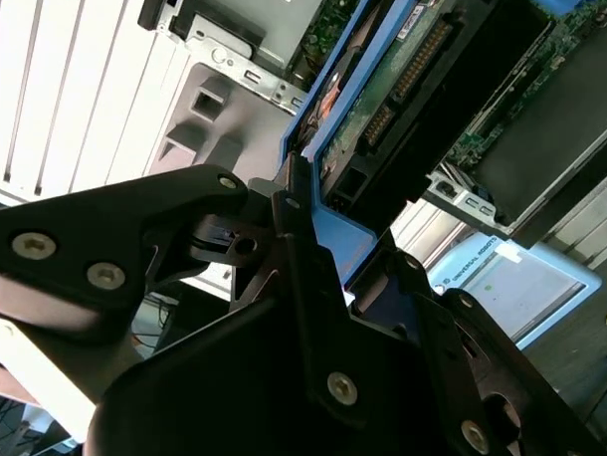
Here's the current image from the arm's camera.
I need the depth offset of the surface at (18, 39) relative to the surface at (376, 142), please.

12 in.

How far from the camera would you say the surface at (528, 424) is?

4 in.

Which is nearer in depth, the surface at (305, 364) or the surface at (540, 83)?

The surface at (305, 364).

